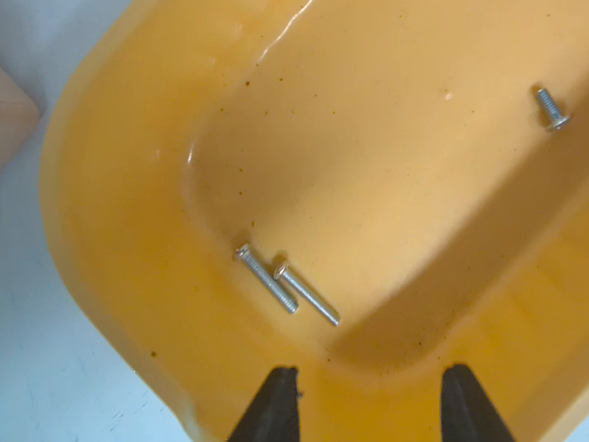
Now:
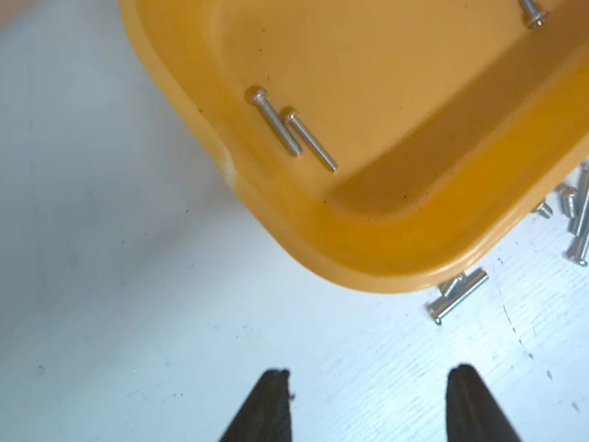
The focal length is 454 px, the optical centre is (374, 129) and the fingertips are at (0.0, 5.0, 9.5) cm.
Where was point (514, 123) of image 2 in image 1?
[541, 246]
